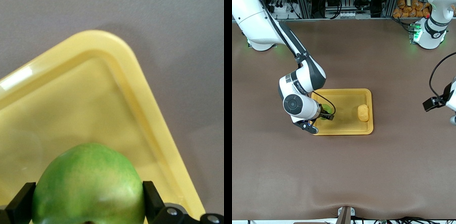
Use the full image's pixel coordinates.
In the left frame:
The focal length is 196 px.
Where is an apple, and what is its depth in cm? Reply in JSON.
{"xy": [88, 188], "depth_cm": 11.9}
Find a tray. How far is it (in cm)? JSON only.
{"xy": [106, 94], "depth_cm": 19.1}
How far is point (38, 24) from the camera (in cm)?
17.2
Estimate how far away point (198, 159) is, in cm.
22.4
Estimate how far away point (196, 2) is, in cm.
16.2
